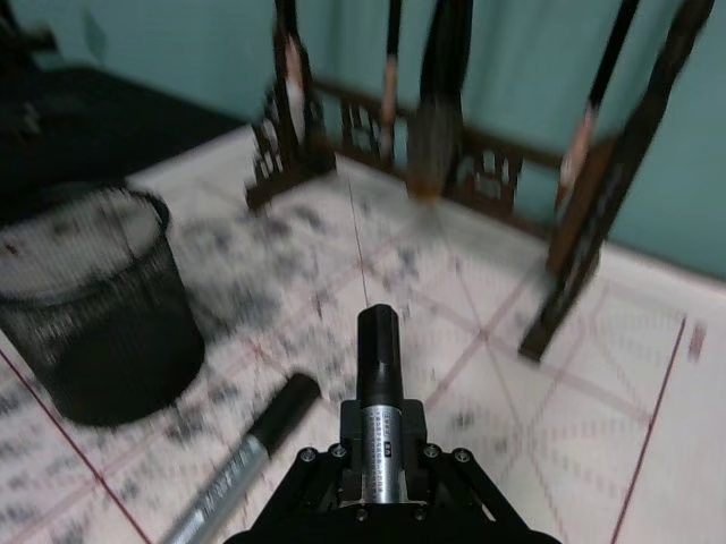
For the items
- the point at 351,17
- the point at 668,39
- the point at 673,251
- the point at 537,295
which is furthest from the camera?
the point at 351,17

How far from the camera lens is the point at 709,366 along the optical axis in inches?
10.39

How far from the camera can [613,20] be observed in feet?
0.96

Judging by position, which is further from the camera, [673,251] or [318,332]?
[673,251]

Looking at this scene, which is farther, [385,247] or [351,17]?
[351,17]

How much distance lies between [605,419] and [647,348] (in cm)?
6.8

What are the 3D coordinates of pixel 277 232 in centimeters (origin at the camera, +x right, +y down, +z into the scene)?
(-6.7, -3.2, 36.2)

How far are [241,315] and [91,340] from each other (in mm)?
107

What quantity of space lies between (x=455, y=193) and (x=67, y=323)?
0.23 meters

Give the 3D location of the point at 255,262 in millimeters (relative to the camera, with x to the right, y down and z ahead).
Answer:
(-78, -7, 334)

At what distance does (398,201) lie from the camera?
1.321 ft

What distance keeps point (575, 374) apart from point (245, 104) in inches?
18.85

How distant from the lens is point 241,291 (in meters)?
0.31

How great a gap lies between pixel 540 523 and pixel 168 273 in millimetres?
208

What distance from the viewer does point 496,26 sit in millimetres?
336

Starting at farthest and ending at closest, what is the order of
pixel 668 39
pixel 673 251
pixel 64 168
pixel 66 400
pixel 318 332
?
pixel 64 168 → pixel 673 251 → pixel 318 332 → pixel 66 400 → pixel 668 39

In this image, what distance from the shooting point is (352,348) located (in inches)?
10.80

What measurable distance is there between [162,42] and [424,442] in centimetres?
63.6

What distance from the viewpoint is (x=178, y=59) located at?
1.921 feet

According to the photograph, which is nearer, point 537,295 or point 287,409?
point 287,409

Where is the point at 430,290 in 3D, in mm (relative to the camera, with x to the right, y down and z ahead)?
(49, 13, 313)

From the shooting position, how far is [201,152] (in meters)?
0.47

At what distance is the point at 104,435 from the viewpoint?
0.23 metres
